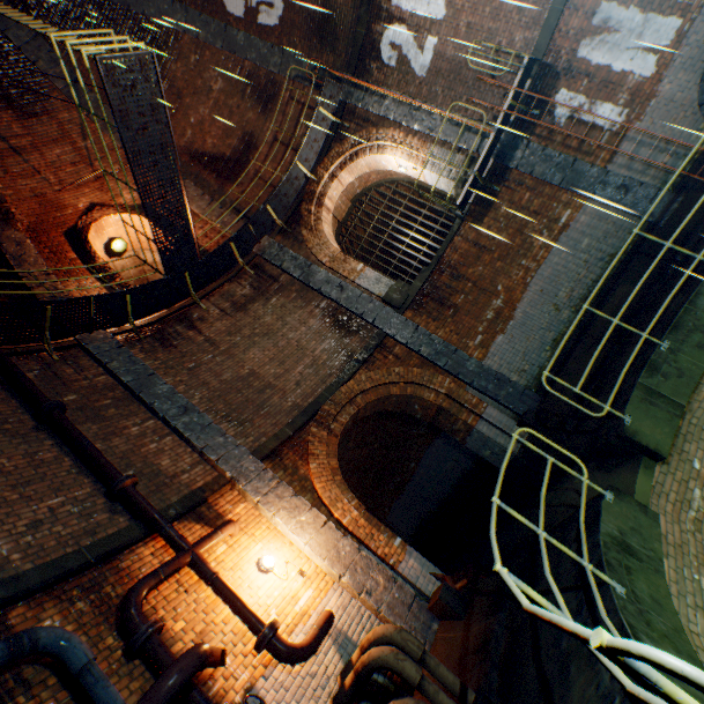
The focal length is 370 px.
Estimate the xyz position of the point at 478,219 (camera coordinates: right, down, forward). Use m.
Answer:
(3.51, -3.70, 10.14)

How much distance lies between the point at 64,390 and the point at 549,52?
1273 cm

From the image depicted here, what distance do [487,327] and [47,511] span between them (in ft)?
31.2

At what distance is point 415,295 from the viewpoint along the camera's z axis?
1046cm

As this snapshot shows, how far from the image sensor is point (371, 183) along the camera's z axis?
14065 mm

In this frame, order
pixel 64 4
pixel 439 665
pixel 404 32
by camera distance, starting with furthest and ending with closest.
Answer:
pixel 64 4 > pixel 404 32 > pixel 439 665

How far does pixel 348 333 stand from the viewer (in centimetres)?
1036

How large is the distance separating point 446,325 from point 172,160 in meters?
7.67

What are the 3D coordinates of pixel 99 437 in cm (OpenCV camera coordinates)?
(-451, 152, 674)

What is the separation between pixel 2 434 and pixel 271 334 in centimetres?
574

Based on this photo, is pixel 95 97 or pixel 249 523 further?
pixel 95 97

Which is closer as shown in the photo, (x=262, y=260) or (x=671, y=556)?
(x=671, y=556)

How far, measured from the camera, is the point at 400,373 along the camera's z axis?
9568 millimetres

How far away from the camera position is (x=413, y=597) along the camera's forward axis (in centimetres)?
622

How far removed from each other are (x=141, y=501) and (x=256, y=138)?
11673 mm

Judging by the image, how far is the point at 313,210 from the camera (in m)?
11.9

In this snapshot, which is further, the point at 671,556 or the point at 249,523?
the point at 249,523

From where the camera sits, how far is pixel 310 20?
35.5ft

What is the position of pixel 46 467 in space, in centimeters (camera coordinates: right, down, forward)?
(-463, 175, 574)

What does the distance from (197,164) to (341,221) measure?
211 inches

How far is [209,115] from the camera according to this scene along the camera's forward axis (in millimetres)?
12311

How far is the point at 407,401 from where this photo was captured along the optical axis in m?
9.71

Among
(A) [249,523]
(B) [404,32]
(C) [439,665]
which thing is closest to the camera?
(C) [439,665]
